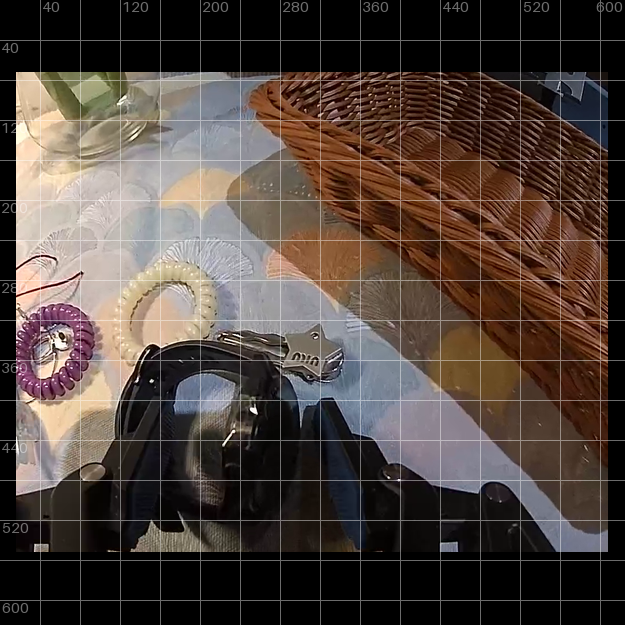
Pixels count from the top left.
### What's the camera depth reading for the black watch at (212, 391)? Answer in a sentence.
The distance between the camera and the black watch at (212, 391) comes out to 13.9 centimetres.

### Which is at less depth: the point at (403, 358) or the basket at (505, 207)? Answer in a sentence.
Between the basket at (505, 207) and the point at (403, 358), the nearer to the camera turns out to be the point at (403, 358).

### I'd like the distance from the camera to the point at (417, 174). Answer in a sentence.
The depth at the point at (417, 174) is 11.0 centimetres.

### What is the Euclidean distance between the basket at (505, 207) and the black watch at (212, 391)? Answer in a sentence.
The vector from the basket at (505, 207) to the black watch at (212, 391) has a length of 19.2 centimetres.

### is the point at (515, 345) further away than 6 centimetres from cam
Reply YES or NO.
YES

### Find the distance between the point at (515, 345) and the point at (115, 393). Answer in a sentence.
The actual distance between the point at (515, 345) and the point at (115, 393) is close to 17.9 centimetres.

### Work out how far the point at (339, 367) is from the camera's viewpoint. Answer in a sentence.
Relative to the camera, the point at (339, 367) sits at a depth of 14.3 centimetres.

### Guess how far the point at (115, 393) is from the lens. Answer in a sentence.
Seen from the camera, the point at (115, 393) lies at a depth of 13.7 centimetres.

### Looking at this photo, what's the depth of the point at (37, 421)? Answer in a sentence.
The z-distance from the camera to the point at (37, 421) is 12.5 centimetres.

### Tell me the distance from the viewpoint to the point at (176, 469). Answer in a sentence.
The distance from the camera to the point at (176, 469) is 12.0 centimetres.

